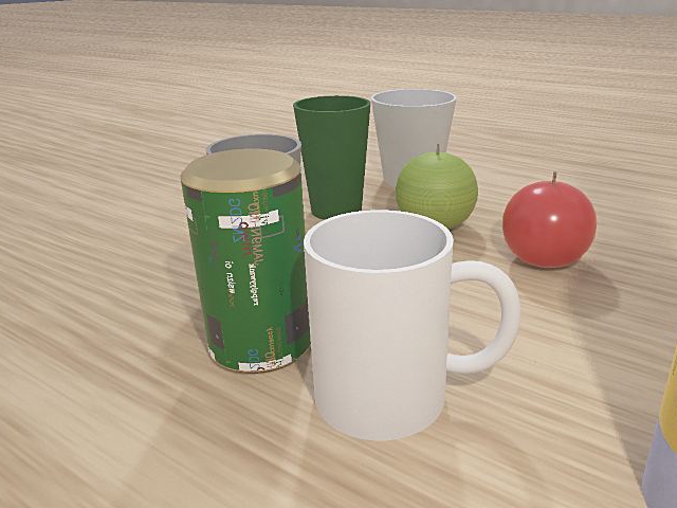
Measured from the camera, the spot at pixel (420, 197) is 50.0 cm away.
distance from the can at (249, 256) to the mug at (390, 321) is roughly 9.2 cm
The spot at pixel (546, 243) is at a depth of 43.0 cm.
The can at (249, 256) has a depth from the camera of 32.0 cm.
